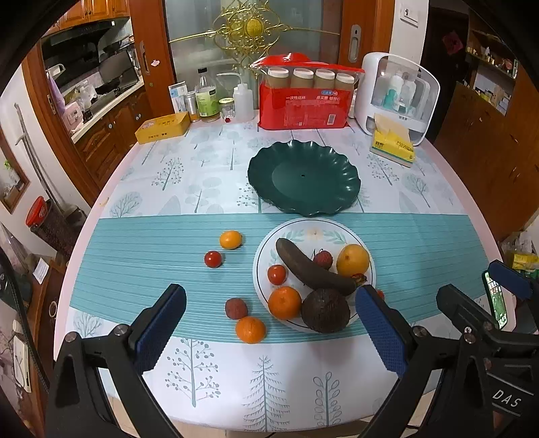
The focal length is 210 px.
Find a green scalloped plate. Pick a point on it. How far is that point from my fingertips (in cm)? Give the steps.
Where the fingertips would meet: pixel (268, 282), depth ≈ 13.1 cm
Green scalloped plate: pixel (304, 178), depth ≈ 43.5 cm
Forward = object depth - fingertip depth = 43.5 - 13.1 = 30.4 cm
Right of the fingertips ≈ 7.7 cm
Down from the fingertips ≈ -14.2 cm
Straight-line distance = √(forward² + right² + down²) = √(30.4² + 7.7² + (-14.2)²) = 34.4 cm
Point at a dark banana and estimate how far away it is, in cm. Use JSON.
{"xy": [311, 274], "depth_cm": 28.4}
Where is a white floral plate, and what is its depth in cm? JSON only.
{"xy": [311, 235], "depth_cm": 35.9}
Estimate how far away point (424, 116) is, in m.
0.460
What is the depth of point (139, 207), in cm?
40.4
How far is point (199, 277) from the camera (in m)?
0.313
